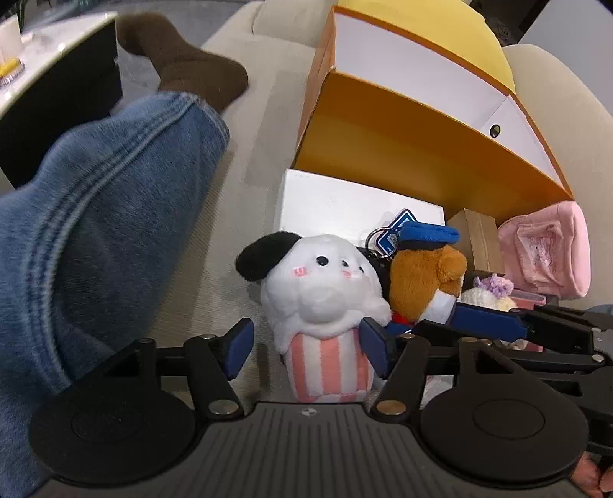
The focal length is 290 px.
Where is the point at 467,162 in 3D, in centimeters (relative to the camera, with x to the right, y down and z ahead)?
(12.5, -8.0, 20.7)

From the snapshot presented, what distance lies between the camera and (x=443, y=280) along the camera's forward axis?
0.164 m

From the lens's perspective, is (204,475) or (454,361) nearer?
(204,475)

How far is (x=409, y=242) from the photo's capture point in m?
0.187

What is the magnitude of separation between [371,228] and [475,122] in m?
0.326

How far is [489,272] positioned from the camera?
208 mm

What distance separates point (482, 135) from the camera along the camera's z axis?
17.8cm

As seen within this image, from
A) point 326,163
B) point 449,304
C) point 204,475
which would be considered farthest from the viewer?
point 326,163

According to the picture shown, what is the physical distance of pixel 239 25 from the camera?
0.407 m

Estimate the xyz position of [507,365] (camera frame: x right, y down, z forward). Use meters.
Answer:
(0.060, 0.033, 0.071)

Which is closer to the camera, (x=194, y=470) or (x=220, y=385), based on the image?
(x=194, y=470)

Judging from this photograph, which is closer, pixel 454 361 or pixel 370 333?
pixel 454 361

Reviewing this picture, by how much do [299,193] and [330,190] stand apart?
2.6 centimetres

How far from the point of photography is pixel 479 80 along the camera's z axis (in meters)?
0.302

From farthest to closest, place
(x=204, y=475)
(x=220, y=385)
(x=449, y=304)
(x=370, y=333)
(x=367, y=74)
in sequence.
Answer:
1. (x=367, y=74)
2. (x=449, y=304)
3. (x=370, y=333)
4. (x=220, y=385)
5. (x=204, y=475)

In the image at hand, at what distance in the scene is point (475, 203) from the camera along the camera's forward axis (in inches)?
9.88

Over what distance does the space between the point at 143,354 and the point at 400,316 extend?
14.9cm

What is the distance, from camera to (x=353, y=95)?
0.164m

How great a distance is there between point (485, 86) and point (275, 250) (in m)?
0.393

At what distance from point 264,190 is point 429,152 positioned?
141 mm

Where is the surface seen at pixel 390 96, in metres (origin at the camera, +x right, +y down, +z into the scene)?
(0.047, -0.106, 0.162)

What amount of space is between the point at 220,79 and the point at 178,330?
10.80 inches

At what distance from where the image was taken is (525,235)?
0.757 feet
